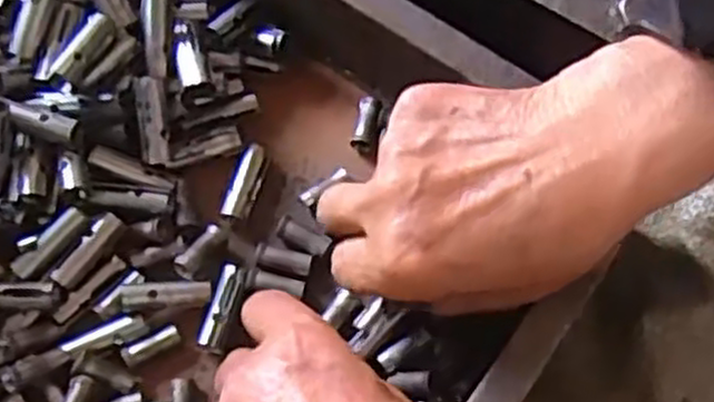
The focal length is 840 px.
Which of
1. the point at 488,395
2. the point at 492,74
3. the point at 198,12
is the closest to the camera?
the point at 488,395

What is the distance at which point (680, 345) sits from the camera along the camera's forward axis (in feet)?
1.172

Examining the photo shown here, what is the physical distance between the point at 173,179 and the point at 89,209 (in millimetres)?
38

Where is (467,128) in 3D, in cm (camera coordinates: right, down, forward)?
(3.9, -2.5, 29.5)

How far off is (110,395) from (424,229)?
0.524 ft

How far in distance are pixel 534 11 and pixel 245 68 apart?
13.8 centimetres

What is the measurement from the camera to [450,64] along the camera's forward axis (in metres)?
0.357

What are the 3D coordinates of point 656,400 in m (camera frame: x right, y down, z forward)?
(0.128, 0.085, 0.347)

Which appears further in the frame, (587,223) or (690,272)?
(690,272)

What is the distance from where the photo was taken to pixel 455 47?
358 millimetres

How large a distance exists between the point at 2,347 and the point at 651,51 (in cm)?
27.5

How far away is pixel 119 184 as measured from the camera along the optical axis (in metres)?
0.375

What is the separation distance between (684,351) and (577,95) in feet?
0.464

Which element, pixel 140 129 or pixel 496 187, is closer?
pixel 496 187

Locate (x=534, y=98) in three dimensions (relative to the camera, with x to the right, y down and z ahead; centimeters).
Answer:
(6.2, -3.6, 29.3)

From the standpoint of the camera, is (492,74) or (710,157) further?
(492,74)

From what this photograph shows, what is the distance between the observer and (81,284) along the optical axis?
1.208 feet

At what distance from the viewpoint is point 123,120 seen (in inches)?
14.88

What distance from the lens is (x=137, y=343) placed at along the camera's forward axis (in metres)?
0.358

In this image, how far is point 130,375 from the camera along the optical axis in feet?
1.161

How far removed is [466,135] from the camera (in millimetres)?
294

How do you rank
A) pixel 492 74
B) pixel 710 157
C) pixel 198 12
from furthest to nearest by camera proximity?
pixel 198 12 → pixel 492 74 → pixel 710 157

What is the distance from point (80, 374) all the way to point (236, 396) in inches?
3.90
